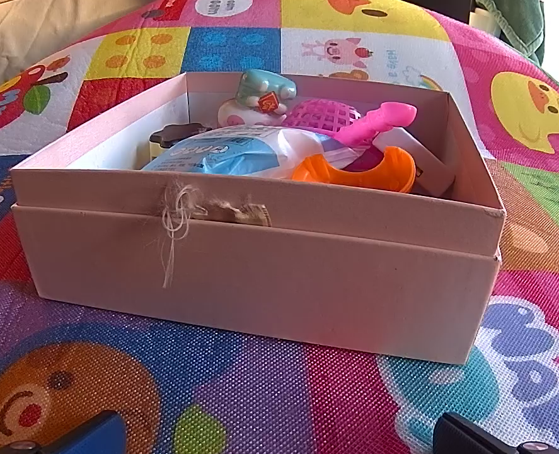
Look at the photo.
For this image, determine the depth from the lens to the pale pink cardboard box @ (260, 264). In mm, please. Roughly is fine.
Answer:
167
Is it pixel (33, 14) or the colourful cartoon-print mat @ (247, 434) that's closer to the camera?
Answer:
colourful cartoon-print mat @ (247, 434)
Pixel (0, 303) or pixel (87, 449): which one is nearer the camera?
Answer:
pixel (87, 449)
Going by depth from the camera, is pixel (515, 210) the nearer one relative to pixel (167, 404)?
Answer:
no
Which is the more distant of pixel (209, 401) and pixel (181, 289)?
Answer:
pixel (181, 289)
